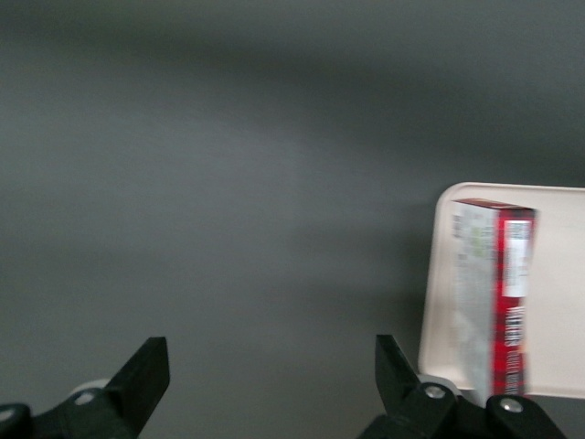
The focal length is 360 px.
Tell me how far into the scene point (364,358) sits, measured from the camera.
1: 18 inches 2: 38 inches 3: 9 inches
1
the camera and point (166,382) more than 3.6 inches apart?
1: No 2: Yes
2
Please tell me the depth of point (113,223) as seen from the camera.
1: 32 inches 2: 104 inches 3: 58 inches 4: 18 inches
4
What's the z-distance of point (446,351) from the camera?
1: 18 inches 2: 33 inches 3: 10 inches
1
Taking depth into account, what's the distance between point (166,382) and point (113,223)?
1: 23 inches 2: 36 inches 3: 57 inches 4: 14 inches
4
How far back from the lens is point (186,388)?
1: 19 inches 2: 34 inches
1
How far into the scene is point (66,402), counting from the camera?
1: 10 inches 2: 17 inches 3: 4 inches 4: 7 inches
3
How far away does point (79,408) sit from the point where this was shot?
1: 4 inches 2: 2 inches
1
